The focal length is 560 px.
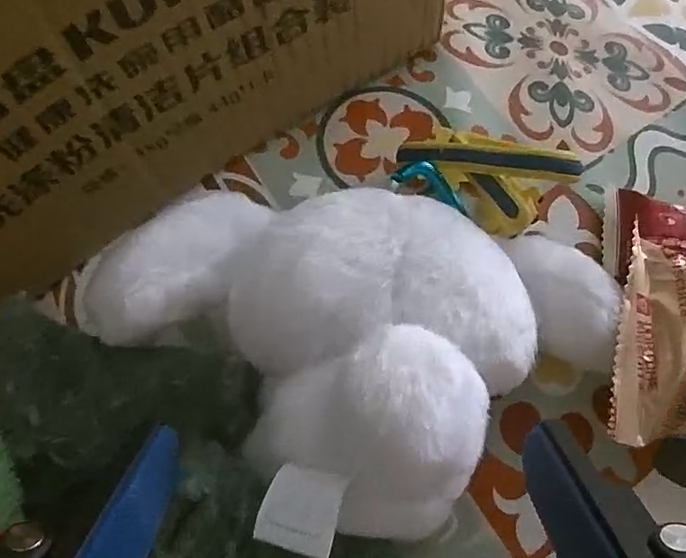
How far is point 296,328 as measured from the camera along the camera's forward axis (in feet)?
0.40

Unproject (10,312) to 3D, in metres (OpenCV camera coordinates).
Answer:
(-0.103, 0.010, 0.149)

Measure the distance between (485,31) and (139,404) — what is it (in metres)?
0.20

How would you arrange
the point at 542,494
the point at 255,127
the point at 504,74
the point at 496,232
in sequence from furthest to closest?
1. the point at 504,74
2. the point at 255,127
3. the point at 496,232
4. the point at 542,494

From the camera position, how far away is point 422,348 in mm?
110

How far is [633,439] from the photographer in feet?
0.41

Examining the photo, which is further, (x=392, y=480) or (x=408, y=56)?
(x=408, y=56)

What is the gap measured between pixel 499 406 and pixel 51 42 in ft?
0.53

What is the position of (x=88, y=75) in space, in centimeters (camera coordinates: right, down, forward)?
(-6.6, -5.2, 12.5)

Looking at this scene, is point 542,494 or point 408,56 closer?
point 542,494

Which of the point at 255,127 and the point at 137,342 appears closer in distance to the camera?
the point at 137,342

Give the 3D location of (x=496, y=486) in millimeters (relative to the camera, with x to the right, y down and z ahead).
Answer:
(47, 64, 158)

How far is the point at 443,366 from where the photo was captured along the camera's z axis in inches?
4.31

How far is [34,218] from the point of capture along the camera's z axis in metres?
0.15

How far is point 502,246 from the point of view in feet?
0.51

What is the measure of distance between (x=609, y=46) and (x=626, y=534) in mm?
214

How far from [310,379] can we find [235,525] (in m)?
0.04

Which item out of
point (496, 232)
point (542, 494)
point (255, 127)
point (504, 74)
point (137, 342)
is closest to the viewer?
point (542, 494)

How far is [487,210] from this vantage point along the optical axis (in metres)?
0.16

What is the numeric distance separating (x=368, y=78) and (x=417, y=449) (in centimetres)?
15.0

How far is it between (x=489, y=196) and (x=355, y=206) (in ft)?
0.15

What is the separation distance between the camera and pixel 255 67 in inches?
6.39

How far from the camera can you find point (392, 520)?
0.378ft
